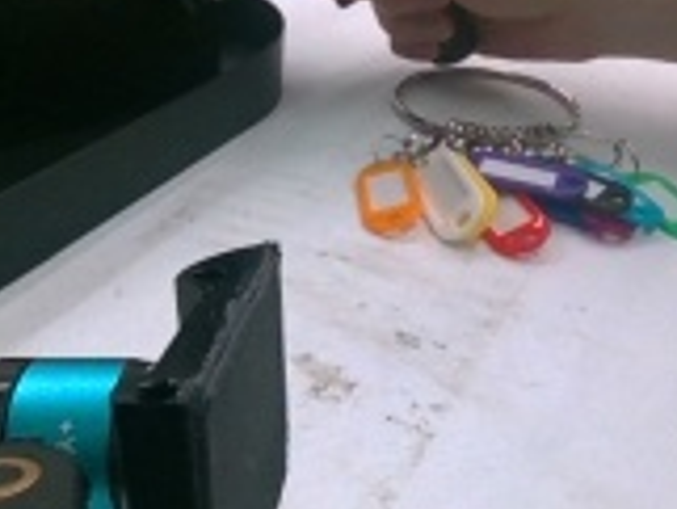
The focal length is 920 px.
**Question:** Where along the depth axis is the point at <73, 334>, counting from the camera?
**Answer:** Around 26.6 centimetres.

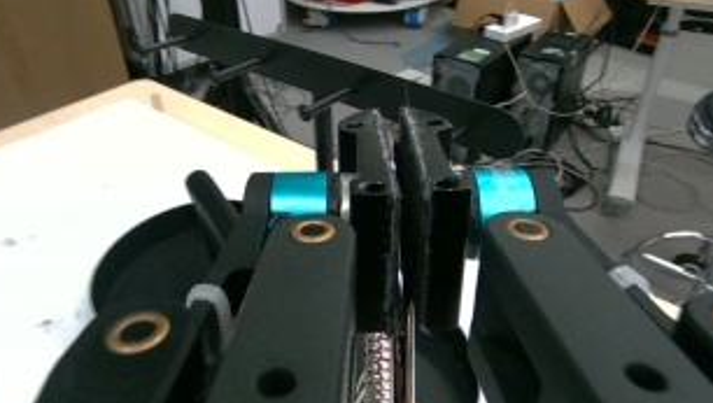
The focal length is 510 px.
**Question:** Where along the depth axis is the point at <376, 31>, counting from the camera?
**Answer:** Around 277.8 centimetres.

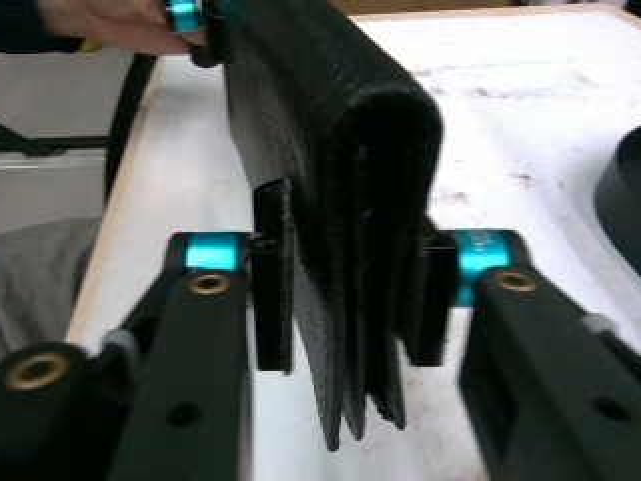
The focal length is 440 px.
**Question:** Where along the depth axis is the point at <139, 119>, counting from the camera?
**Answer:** Around 33.8 centimetres.

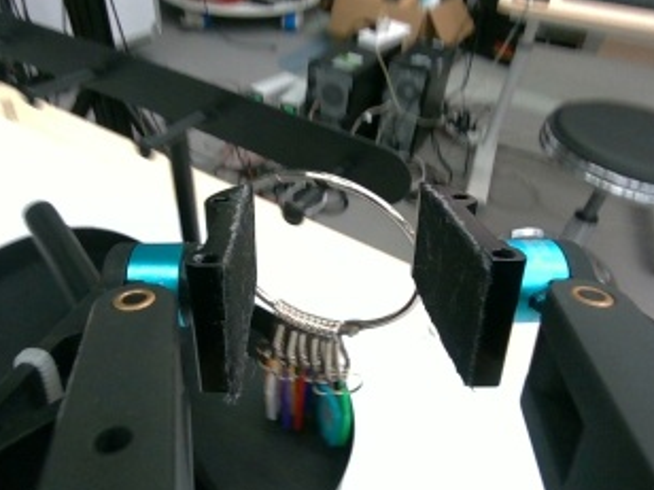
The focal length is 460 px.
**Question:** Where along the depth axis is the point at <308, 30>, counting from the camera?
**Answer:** Around 267.6 centimetres.

